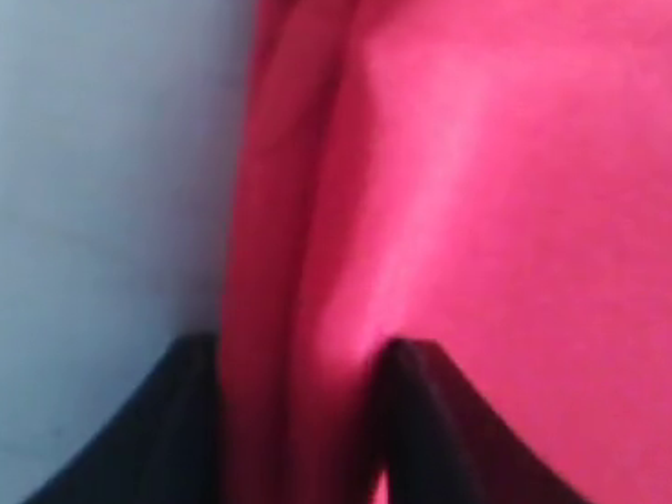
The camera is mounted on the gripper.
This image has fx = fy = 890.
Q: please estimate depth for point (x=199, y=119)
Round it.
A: about 11 centimetres
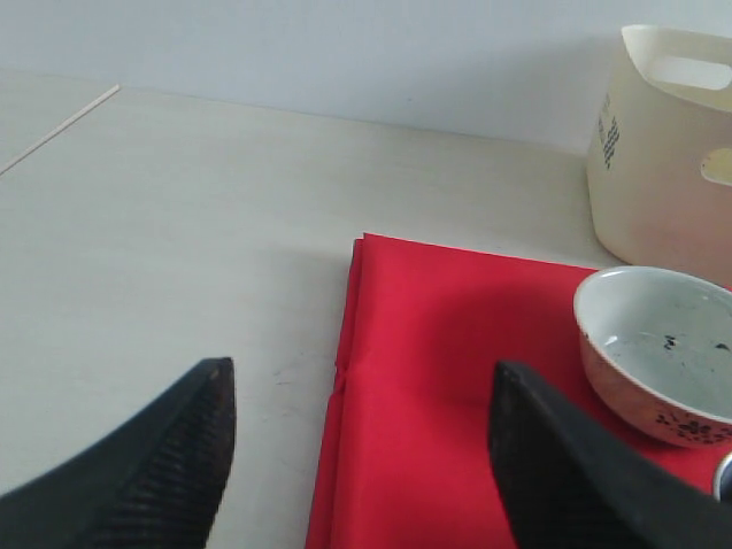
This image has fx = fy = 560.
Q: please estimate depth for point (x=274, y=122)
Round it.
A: about 64 centimetres
